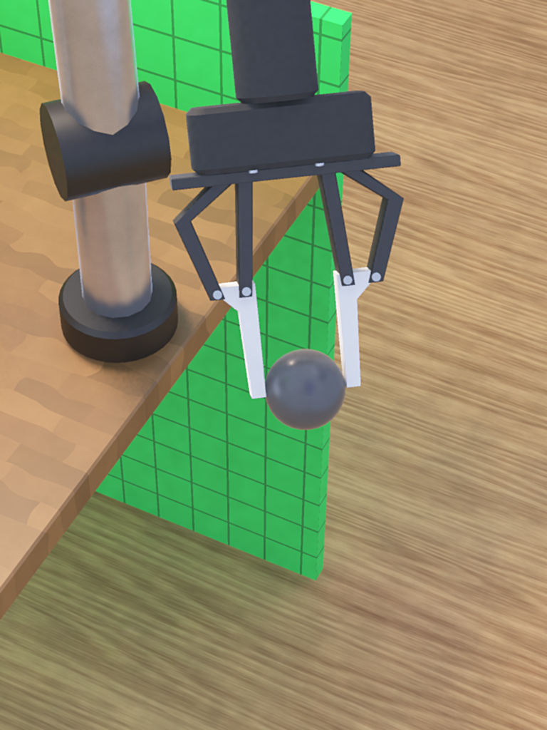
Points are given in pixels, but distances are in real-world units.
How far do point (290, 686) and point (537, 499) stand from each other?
415mm

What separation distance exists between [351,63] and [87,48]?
1.600m

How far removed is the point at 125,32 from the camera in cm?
114.2

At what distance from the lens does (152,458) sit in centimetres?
195.5

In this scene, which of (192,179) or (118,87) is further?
(118,87)

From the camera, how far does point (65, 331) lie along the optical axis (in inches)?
52.13

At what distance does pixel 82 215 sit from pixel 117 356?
0.128 meters

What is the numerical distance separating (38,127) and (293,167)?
0.745 m

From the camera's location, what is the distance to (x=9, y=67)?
1.595 meters

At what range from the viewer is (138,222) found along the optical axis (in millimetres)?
1251

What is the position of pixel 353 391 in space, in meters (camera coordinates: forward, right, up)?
(2.183, 0.106, -0.035)

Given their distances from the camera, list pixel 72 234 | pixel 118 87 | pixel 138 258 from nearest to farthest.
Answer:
pixel 118 87 → pixel 138 258 → pixel 72 234

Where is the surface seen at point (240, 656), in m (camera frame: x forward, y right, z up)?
(1.892, -0.038, -0.336)

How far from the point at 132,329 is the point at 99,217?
0.352 ft

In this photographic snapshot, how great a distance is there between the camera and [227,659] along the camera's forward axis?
1890 mm

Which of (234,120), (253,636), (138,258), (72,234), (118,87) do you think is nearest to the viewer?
(234,120)

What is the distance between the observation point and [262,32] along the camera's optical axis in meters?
0.809

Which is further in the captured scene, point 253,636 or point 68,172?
point 253,636

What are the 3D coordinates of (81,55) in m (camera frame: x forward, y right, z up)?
(1.138, -0.133, 0.214)

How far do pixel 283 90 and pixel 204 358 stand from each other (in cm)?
98.2

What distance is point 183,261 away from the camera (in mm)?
1406

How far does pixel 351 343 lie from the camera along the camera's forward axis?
85.9 cm
